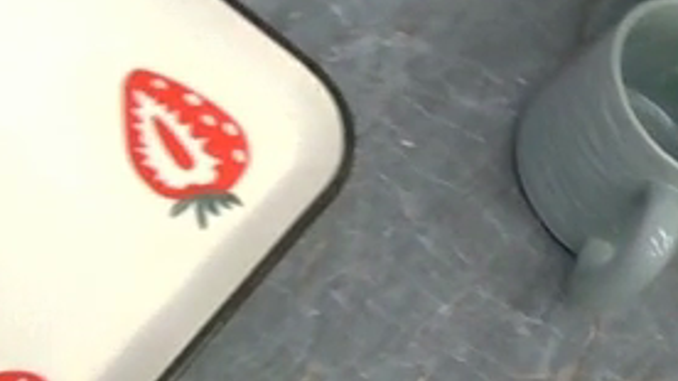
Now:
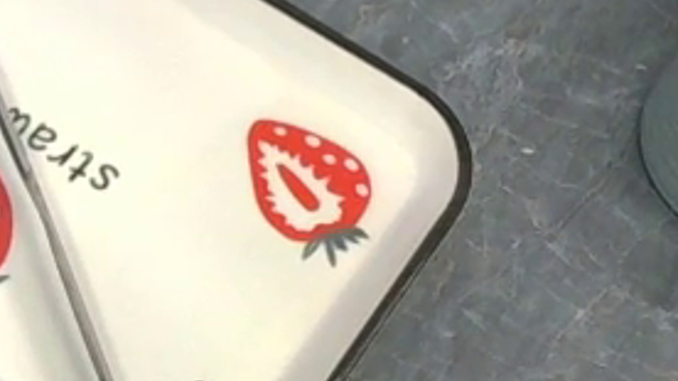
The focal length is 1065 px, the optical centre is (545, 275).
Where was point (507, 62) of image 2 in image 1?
[394, 54]
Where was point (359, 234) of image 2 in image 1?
[233, 200]
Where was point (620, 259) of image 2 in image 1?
[486, 260]
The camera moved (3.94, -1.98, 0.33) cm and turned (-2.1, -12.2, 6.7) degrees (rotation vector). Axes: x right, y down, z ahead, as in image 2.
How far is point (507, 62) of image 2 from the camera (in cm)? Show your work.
Same point in image 1: (394, 54)
Lens distortion: small
With the camera's turn undone = (394, 54) rotated by (2.1, 12.2, -6.7) degrees = (594, 21)
Shift in x = 594 - 507 = 87 px
Pixels from centre = 594 - 545 = 49 px
Depth = (focal length * move right - pixels from centre * move ahead) / shift = (1065 * 3.94 - 49 * 0.33) / 87 = (4196.1 - 16.17) / 87 = 4179.93 / 87 = 48.0 cm
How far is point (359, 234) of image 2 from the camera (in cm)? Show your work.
Same point in image 1: (233, 200)
Lens distortion: small
With the camera's turn undone = (233, 200) rotated by (2.1, 12.2, -6.7) degrees = (459, 187)
Shift in x = 459 - 359 = 100 px
Pixels from centre = 459 - 545 = -86 px
Depth = (focal length * move right - pixels from centre * move ahead) / shift = (1065 * 3.94 - (-86) * 0.33) / 100 = (4196.1 - (-28.38)) / 100 = 4224.48 / 100 = 42.2 cm
